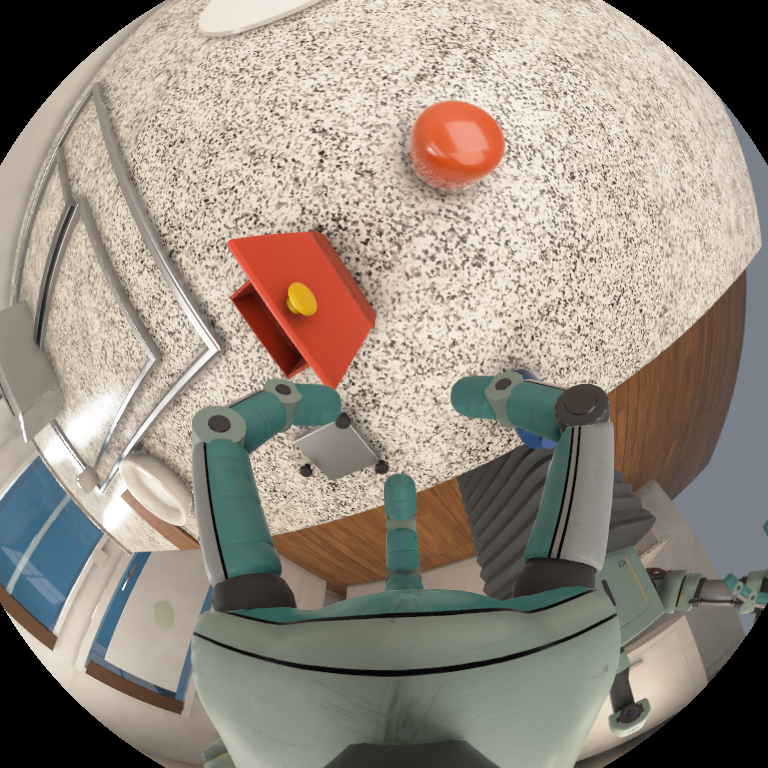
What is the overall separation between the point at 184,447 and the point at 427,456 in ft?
1.561

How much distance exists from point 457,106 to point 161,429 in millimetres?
680

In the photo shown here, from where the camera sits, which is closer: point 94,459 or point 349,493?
point 349,493

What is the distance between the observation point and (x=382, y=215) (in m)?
0.260

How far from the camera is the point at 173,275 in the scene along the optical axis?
10.48 inches

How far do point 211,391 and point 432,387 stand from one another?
0.342 metres

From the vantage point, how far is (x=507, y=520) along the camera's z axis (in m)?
0.508

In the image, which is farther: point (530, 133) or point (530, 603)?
point (530, 133)

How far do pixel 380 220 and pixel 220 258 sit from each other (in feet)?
0.692

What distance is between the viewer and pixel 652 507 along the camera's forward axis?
5.737ft

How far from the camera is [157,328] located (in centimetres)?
31.4

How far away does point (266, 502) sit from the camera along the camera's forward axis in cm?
48.4

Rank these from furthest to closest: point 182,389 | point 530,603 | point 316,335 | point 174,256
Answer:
point 182,389 > point 174,256 > point 316,335 > point 530,603

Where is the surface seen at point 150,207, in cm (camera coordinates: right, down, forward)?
(-35.2, -26.6, 22.5)

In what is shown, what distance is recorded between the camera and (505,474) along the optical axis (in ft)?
1.884

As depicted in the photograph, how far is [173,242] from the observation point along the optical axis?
257 millimetres

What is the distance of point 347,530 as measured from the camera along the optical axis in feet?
6.672

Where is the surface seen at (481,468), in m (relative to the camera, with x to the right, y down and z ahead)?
(0.275, 0.238, 0.691)

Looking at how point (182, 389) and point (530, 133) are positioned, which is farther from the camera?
point (182, 389)

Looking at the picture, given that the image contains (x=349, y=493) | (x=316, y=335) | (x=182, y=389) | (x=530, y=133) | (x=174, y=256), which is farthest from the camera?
(x=349, y=493)

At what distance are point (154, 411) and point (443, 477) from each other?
0.549m

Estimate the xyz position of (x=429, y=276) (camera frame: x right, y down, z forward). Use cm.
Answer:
(5.3, -12.6, 29.2)

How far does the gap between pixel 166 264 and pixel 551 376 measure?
0.585 m
